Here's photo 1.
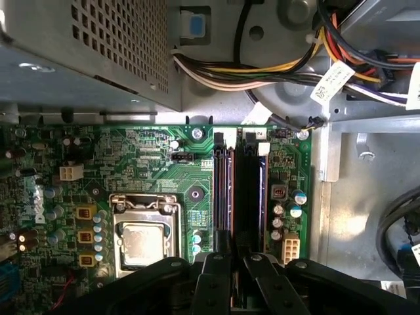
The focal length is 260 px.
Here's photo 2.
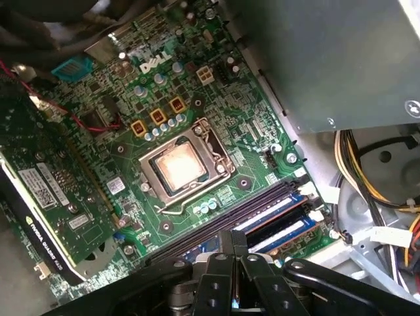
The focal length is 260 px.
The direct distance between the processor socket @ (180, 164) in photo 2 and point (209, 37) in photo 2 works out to one hundred three millimetres.
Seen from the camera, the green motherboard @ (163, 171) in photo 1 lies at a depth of one hundred eighty-seven millimetres.
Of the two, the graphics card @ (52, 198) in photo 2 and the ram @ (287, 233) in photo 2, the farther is the ram.
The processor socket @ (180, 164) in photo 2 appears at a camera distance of two hundred nine millimetres.
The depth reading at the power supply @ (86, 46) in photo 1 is sixty-three millimetres.
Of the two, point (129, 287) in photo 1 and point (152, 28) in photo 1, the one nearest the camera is point (129, 287) in photo 1.
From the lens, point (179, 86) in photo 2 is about two hundred ten millimetres away.
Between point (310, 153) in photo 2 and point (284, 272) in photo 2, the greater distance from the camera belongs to point (310, 153) in photo 2.
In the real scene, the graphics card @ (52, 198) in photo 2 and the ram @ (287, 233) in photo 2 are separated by one hundred sixty millimetres, point to point.
